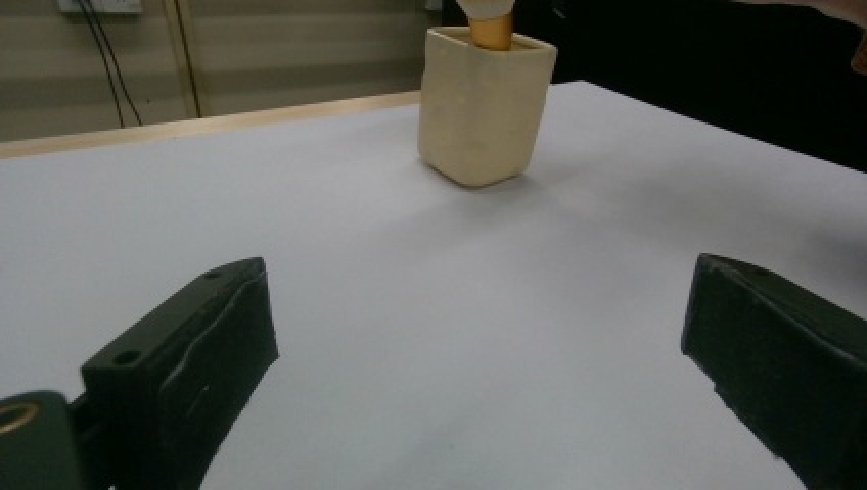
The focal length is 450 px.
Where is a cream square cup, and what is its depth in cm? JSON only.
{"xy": [483, 84], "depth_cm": 31.0}
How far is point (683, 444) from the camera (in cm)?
19.2
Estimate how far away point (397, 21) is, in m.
1.70
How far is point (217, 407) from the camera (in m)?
0.07
